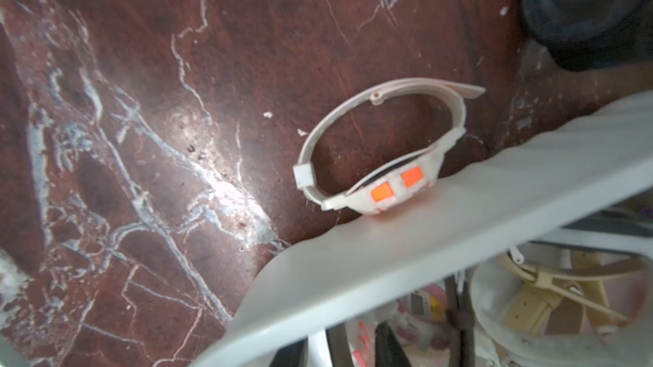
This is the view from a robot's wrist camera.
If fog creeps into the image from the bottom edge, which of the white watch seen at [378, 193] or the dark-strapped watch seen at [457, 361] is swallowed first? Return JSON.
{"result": "the dark-strapped watch"}
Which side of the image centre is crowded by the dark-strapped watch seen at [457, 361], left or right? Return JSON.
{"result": "right"}
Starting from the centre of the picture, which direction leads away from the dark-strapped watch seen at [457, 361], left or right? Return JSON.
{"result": "left"}
